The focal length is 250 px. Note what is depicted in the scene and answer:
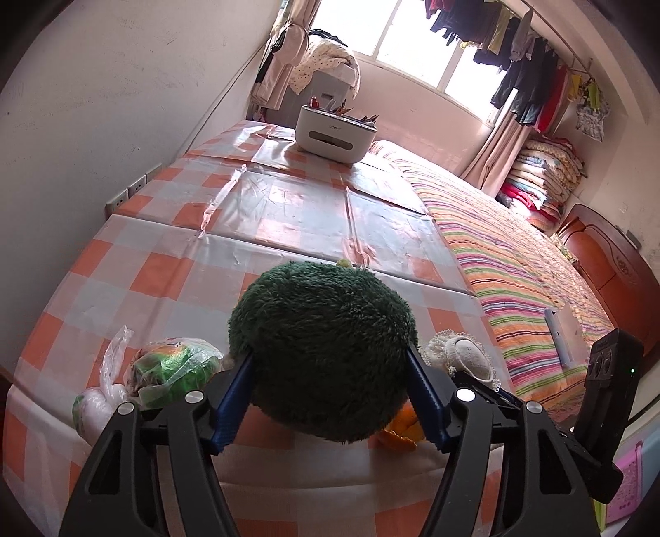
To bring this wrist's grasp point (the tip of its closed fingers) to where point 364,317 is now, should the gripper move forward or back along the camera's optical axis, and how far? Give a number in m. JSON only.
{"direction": "back", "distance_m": 0.029}

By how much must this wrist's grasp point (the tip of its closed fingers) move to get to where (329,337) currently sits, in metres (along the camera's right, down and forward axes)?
(0.000, -0.013, -0.034)

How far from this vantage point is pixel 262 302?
0.334 feet

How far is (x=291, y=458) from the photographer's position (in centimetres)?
14.3

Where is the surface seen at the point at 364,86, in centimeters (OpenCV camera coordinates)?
(32.6, -182.5, 186.4)

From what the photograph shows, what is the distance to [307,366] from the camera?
94 millimetres

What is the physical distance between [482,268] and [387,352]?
19.23 inches

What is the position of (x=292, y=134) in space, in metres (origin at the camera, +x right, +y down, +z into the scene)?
(-0.119, -0.460, 0.700)

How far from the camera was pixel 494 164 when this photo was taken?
6.878 feet

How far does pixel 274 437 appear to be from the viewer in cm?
15.0

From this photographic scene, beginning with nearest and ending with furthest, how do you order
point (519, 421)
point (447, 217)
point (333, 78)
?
point (519, 421), point (447, 217), point (333, 78)

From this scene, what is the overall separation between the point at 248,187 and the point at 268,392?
1.175 feet

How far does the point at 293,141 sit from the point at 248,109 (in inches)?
35.39

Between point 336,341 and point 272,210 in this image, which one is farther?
point 272,210

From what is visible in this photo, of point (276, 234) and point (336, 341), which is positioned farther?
point (276, 234)

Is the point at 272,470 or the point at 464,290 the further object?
the point at 464,290

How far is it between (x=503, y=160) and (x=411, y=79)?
127.9cm

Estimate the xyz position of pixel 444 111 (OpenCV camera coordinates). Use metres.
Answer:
(1.175, -1.735, 1.978)

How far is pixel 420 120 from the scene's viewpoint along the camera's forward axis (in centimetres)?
208.4

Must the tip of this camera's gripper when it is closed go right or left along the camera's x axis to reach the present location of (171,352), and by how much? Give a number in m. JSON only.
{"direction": "left", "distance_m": 0.087}

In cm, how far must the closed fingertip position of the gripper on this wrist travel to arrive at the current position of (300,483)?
10.4

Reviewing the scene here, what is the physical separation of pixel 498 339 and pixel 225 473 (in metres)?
0.422

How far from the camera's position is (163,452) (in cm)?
11.0

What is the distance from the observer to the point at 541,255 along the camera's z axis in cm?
89.5

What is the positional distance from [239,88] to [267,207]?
1.027 m

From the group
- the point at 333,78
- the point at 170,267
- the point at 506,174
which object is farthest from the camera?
the point at 506,174

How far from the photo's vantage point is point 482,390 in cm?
14.4
